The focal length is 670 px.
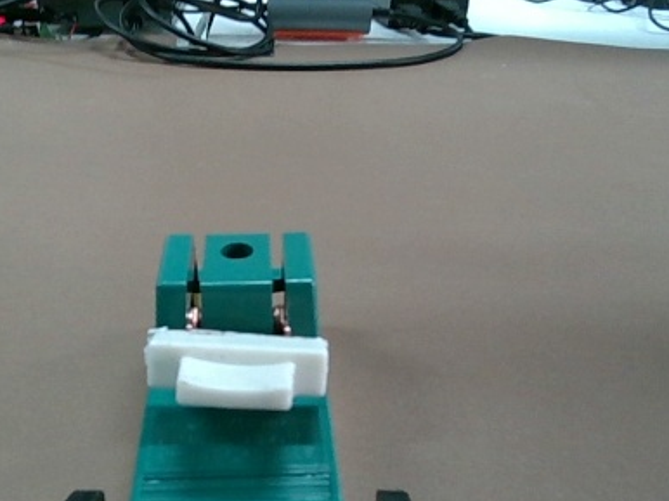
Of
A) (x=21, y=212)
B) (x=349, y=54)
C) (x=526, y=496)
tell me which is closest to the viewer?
(x=526, y=496)

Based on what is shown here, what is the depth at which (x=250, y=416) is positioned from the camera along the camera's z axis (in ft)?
0.489

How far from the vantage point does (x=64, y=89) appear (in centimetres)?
45.3

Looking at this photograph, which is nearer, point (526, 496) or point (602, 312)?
point (526, 496)

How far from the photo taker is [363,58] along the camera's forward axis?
0.534 m

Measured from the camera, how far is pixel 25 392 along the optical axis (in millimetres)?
197

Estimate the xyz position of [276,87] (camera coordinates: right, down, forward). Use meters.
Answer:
(-0.041, -0.111, 0.469)

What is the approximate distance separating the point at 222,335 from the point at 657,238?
9.08 inches

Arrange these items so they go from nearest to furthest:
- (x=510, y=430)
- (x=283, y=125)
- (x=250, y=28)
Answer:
(x=510, y=430) → (x=283, y=125) → (x=250, y=28)

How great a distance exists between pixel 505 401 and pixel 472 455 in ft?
0.086

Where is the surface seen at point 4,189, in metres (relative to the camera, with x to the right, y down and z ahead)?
(-0.160, -0.029, 0.317)

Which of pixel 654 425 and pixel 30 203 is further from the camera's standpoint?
pixel 30 203

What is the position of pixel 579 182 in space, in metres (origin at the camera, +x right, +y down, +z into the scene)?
(0.123, -0.034, 0.350)

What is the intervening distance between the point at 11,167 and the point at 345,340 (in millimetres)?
217

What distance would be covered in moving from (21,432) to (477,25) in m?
0.629

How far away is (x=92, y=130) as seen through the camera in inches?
15.27

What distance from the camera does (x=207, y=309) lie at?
167 mm

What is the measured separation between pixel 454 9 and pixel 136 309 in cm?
55.0

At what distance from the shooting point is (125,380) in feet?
0.669

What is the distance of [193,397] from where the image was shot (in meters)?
0.130

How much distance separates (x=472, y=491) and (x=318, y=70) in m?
0.394

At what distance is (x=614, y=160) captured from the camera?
0.380m

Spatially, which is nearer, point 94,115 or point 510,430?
point 510,430
